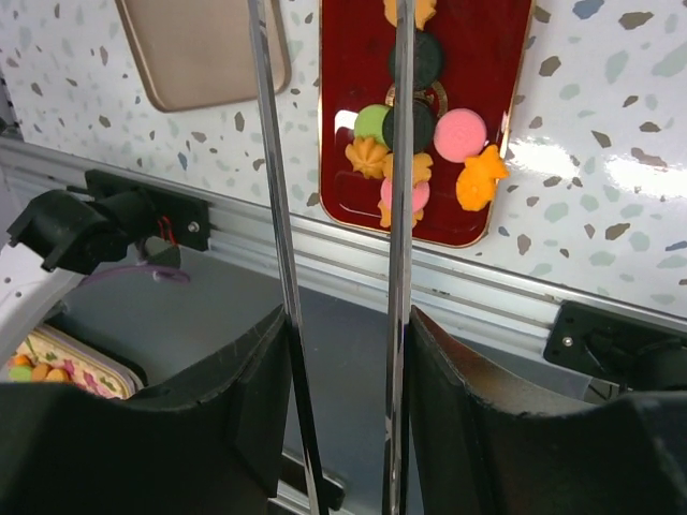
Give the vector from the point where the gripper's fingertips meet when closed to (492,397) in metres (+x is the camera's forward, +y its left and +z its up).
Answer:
(-0.081, -0.024, -0.004)

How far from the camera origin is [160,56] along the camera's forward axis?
0.449m

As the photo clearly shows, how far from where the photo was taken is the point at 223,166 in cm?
48.4

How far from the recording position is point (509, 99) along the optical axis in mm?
334

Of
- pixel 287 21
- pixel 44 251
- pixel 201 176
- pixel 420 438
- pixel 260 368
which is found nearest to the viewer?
pixel 260 368

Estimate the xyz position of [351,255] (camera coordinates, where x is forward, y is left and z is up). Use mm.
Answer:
(468, 1, 9)

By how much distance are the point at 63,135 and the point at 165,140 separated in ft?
0.604

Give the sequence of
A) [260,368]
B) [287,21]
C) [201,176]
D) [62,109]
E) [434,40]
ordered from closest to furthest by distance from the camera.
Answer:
[260,368] → [434,40] → [287,21] → [201,176] → [62,109]

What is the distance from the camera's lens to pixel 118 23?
0.453m

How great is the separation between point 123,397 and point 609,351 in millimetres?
704

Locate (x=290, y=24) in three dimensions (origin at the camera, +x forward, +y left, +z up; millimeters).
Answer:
(382, 56, 219)

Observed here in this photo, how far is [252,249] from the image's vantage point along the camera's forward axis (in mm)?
519

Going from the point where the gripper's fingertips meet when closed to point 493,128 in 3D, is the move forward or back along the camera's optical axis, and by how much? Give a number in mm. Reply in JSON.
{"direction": "forward", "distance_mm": 200}

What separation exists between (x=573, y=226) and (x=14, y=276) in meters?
0.536

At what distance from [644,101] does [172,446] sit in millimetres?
377

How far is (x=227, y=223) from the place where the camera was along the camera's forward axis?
1.704 feet

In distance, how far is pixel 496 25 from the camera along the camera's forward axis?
1.045ft

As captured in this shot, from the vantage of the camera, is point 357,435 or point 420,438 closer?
point 420,438

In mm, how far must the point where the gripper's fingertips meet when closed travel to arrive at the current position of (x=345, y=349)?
389

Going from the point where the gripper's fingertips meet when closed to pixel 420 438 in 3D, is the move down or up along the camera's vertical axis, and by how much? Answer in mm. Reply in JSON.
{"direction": "down", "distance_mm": 28}

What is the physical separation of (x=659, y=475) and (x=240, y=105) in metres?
0.468

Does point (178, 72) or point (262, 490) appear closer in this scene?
point (262, 490)

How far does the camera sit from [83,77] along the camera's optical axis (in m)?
0.507

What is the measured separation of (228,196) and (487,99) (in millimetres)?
309

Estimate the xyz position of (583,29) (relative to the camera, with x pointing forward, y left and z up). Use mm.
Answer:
(302, -168, 170)

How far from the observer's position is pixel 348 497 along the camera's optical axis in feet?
2.185

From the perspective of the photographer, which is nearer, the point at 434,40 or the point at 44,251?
the point at 434,40
